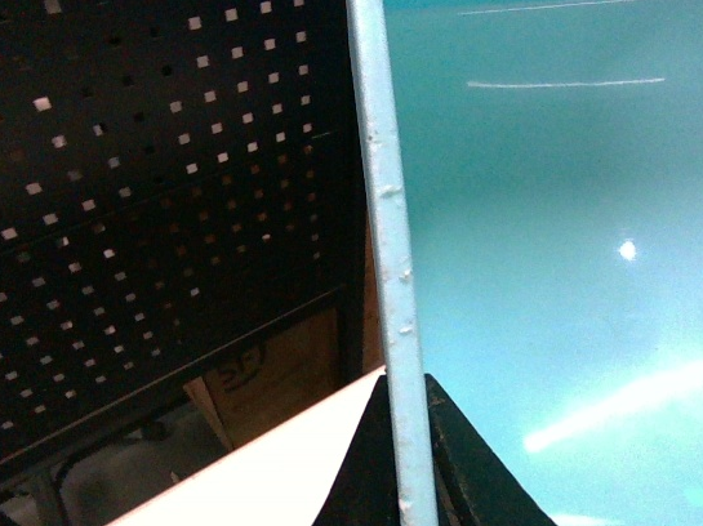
Question: Measure how far the cardboard carton seen at x=276, y=375 and the point at x=314, y=215 are from each other. Give it in metres.
Answer: They're about 0.404 m apart.

Question: How much larger is the depth of the point at x=319, y=199 than that of the point at x=143, y=182? Give it in metres.
Answer: 0.163 m, approximately.

Question: Range to the cardboard carton seen at x=276, y=375? Give it in metres.
Answer: 0.995 m, roughly.

Question: Distance of the point at x=314, y=215 from the lens? Give it in metres.
Answer: Around 0.719 m.

Question: Of the point at x=226, y=124 and the point at x=198, y=324, which sits deeper in the scene?
Answer: I think the point at x=198, y=324.

